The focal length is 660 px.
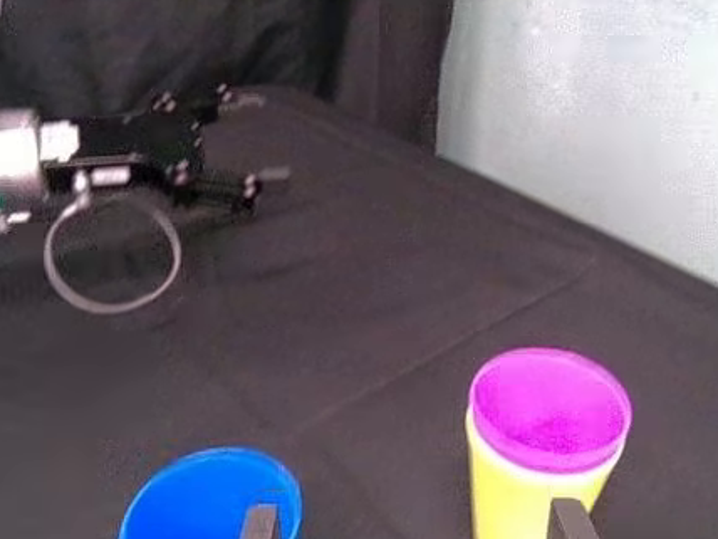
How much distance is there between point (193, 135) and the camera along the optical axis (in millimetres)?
437

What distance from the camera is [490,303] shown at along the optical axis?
484mm

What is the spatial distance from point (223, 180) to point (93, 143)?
0.272 feet

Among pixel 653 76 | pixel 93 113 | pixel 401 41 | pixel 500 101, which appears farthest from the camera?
pixel 500 101

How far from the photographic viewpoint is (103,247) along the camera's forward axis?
56.1 centimetres

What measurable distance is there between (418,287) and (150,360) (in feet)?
0.658

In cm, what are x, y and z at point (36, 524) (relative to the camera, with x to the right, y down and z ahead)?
(-16.3, 12.9, 32.7)

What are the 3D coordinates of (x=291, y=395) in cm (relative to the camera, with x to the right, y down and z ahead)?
(-4.2, 7.8, 40.5)

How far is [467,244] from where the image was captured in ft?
1.826

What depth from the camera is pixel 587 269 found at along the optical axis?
52.1cm

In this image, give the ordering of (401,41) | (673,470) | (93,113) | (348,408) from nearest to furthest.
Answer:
(673,470), (348,408), (93,113), (401,41)

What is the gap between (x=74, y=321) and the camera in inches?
18.67

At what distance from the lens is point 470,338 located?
449 mm

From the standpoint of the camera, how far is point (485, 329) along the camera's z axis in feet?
1.503

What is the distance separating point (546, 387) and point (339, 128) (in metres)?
0.554

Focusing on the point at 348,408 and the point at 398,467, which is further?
the point at 348,408

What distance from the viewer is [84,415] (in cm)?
39.4

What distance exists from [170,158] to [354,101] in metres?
0.621

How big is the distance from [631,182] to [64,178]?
682mm

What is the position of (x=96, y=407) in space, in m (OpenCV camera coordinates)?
(-0.159, 0.084, 0.399)

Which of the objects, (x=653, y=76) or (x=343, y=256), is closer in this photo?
(x=343, y=256)

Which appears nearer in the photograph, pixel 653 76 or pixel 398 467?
pixel 398 467

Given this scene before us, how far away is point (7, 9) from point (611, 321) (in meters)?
0.710
